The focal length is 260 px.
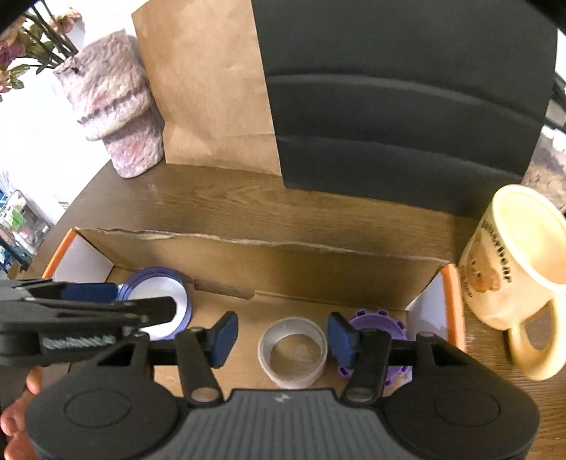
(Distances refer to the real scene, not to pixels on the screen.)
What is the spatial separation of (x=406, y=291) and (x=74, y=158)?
0.88 m

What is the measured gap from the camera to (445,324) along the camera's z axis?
0.384 ft

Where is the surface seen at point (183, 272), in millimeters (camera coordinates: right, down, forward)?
(-89, 15, 222)

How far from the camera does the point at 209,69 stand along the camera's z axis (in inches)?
9.02

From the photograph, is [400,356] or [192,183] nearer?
[400,356]

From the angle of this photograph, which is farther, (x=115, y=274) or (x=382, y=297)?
(x=115, y=274)

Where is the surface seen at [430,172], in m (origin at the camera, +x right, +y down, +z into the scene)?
(0.137, -0.078, 0.211)

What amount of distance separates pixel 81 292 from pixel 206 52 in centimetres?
26.8

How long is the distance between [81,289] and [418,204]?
1.070ft

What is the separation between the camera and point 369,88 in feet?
0.57

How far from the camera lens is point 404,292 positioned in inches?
6.42

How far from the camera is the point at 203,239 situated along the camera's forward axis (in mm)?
172

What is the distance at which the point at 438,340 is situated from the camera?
7.9 cm

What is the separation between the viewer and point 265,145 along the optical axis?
27.9 centimetres

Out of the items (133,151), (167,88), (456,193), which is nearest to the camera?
(456,193)

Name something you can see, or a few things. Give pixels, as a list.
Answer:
- purple toothed ring (378, 325)
- clear tape roll (293, 352)

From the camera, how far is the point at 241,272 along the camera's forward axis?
0.641 feet

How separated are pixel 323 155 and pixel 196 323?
0.19 metres
